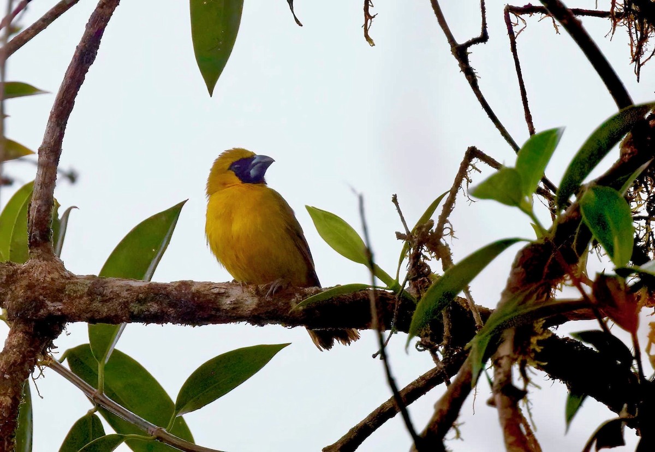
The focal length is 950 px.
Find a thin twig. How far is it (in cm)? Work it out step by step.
Pixel: (380, 334)
Edges: (358, 196), (419, 450)
Span in the image = √((419 − 358)² + (450 − 196)²) = 261 px
Physical span ≈ 17.5 cm
Distance = focal length × physical span / span in the image = 950 × 17.5 / 261 = 63.7 cm
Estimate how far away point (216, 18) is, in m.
0.947
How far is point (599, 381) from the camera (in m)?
0.879
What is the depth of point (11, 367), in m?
0.911
